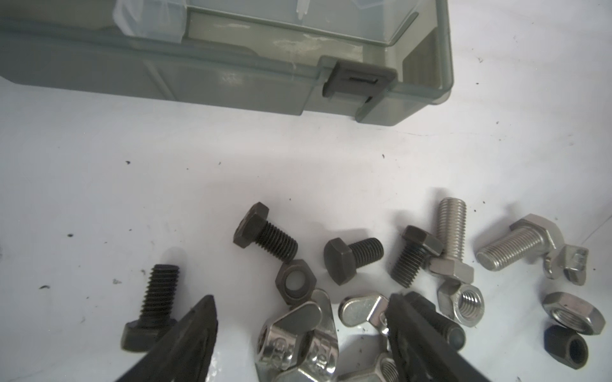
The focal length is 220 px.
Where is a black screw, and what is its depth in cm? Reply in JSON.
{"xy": [256, 229], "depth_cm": 10.9}
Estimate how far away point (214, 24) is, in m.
0.14
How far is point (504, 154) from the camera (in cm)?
17.3
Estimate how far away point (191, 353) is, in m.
0.07
